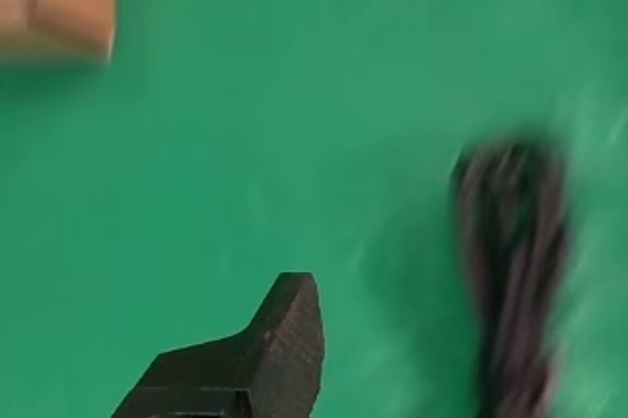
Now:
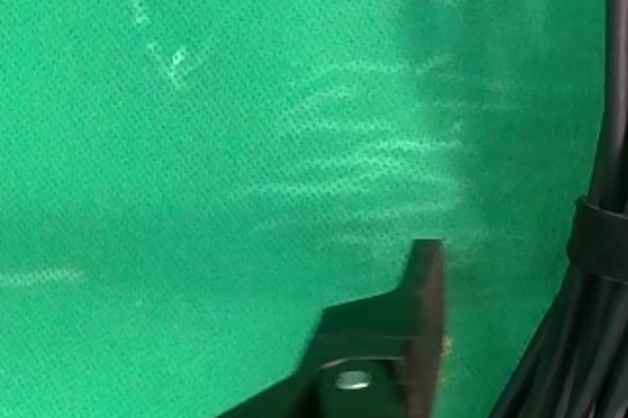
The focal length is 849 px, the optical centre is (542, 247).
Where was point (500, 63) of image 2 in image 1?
[443, 302]
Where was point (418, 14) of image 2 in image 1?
[398, 287]
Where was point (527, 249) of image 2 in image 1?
[477, 393]
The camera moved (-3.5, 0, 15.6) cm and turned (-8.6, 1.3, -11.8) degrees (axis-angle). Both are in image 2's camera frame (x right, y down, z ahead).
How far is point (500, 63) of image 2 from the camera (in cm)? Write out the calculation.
In image 1: (443, 302)
Lens distortion: small
With the camera's turn undone = (443, 302) rotated by (8.6, -1.3, 11.8) degrees = (427, 152)
Shift in y = 152 - 63 = 89 px
Pixels from centre = 152 - 247 = -95 px
Depth = (focal length * move down - pixels from centre * move ahead) / shift = (849 * 0 - (-95) * 15.6) / 89 = (0 - (-1482)) / 89 = 1482 / 89 = 16.7 cm
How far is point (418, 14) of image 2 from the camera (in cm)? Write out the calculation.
In image 1: (398, 287)
Lens distortion: small
With the camera's turn undone = (398, 287) rotated by (8.6, -1.3, 11.8) degrees = (385, 127)
Shift in y = 127 - 14 = 113 px
Pixels from centre = 127 - 247 = -120 px
Depth = (focal length * move down - pixels from centre * move ahead) / shift = (849 * 0 - (-120) * 15.6) / 113 = (0 - (-1872)) / 113 = 1872 / 113 = 16.6 cm
